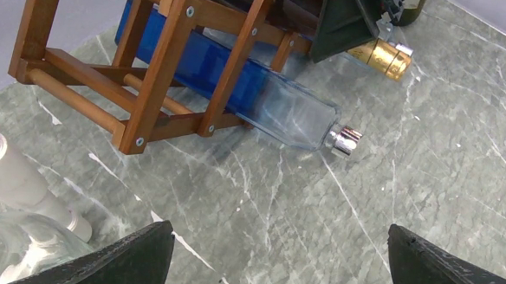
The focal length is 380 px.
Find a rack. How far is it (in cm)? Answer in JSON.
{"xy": [43, 67], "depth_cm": 31.1}
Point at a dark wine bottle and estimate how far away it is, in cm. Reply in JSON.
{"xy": [299, 0], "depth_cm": 38.5}
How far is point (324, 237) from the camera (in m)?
0.433
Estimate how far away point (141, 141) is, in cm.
29.2
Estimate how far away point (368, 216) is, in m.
0.450
